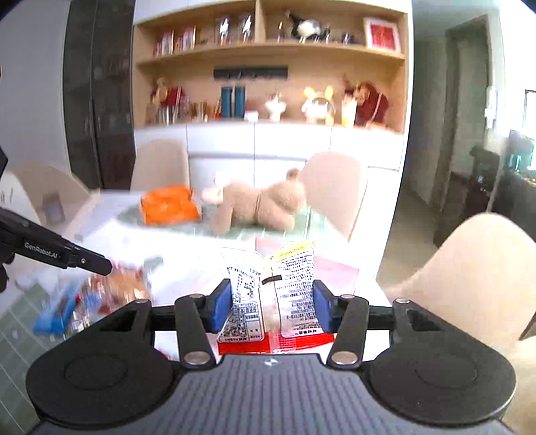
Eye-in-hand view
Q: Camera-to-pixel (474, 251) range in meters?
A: around 0.507 metres
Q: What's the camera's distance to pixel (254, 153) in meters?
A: around 1.368 metres
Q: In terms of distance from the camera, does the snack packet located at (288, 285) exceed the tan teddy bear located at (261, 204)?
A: no
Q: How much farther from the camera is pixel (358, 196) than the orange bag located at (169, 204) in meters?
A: around 0.233 metres
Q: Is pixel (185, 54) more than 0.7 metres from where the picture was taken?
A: yes
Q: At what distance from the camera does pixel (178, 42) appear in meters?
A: around 1.287 metres
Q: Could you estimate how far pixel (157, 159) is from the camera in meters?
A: around 1.290 metres
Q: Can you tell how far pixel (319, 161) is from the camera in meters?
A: around 1.035 metres
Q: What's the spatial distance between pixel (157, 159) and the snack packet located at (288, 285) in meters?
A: around 1.391 metres
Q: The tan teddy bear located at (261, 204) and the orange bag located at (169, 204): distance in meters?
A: around 0.242 metres
